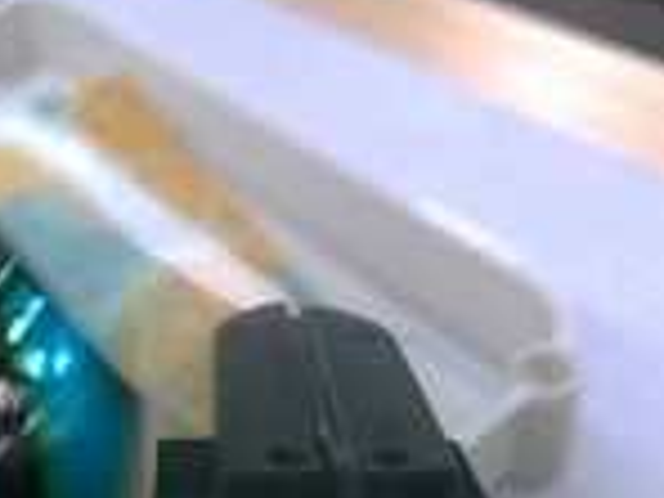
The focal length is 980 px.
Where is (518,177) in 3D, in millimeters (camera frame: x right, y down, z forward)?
(64, -24, 357)

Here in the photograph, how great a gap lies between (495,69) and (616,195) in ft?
0.385

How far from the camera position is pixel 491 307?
278 mm

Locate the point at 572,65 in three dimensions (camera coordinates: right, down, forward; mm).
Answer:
(101, -78, 441)

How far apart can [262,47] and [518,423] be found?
263 millimetres

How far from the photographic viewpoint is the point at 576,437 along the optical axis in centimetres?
26.8

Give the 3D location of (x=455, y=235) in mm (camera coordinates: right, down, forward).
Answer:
(34, -3, 281)

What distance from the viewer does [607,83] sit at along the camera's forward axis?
42.7 centimetres

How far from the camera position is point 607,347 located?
29.1cm

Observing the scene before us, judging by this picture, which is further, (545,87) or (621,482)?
(545,87)

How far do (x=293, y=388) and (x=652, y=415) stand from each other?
0.668 ft

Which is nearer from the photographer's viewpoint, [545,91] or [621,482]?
[621,482]

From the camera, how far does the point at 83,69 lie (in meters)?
0.432

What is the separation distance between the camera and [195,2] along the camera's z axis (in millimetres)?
490

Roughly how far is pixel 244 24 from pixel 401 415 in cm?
40.4

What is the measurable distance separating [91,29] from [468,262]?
0.221 metres

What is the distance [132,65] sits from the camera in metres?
0.395

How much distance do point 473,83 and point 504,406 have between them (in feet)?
0.757

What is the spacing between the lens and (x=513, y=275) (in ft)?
0.875

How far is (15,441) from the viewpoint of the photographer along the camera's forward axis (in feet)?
0.362
